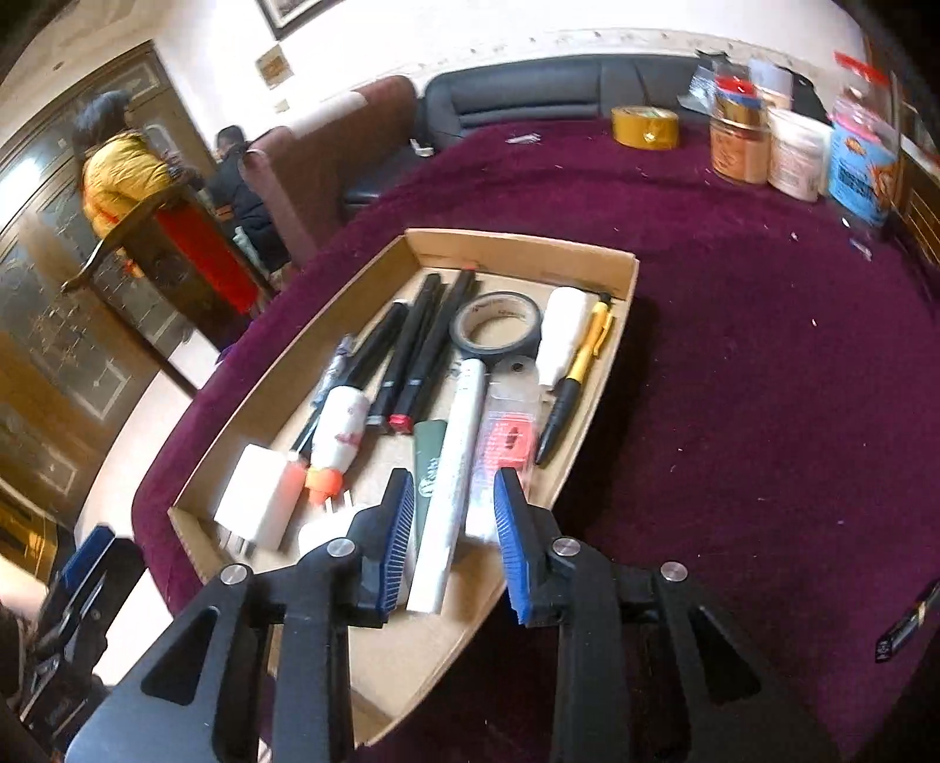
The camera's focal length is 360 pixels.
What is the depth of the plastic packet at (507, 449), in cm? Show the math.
Real size ≈ 3.0 cm
Opposite edges: (476, 445), (533, 454)
Size in pixels = sqrt((533 - 476)^2 + (454 - 445)^2) = 58 px
Distance from the camera = focal length * real size / size in pixels = 360 * 3.0 / 58 = 18.6 cm
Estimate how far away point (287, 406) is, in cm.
25.0
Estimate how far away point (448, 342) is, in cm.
23.5
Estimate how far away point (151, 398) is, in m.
1.938
